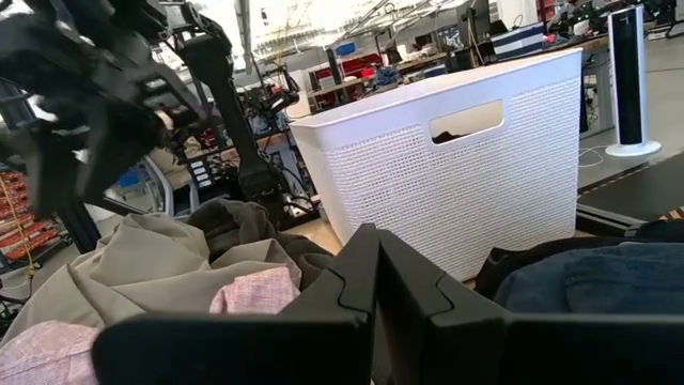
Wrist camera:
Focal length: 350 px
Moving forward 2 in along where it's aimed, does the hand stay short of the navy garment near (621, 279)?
Yes

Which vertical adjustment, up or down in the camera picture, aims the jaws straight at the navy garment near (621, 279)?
down

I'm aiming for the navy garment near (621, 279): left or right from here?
right

